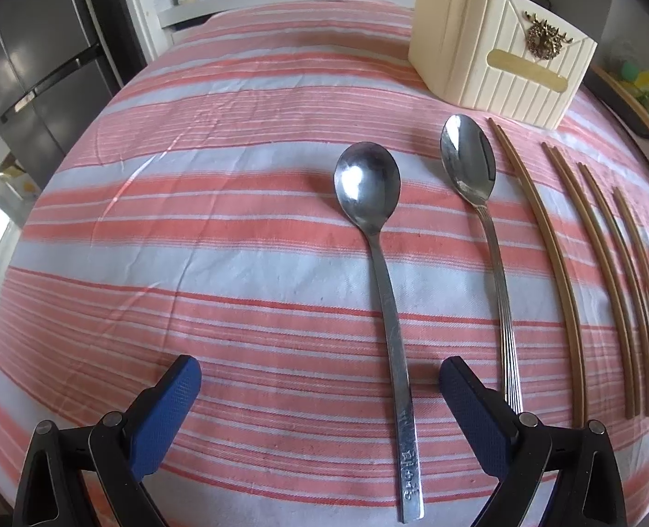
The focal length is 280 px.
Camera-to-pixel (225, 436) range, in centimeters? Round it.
That's 9cm.
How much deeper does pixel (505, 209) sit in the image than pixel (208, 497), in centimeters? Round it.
Looks like 7cm.
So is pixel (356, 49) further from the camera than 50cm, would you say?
No
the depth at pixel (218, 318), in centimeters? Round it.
It's about 12cm away.
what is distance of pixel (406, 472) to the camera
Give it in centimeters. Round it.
9cm from the camera.
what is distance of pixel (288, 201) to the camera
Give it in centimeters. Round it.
Around 15cm.
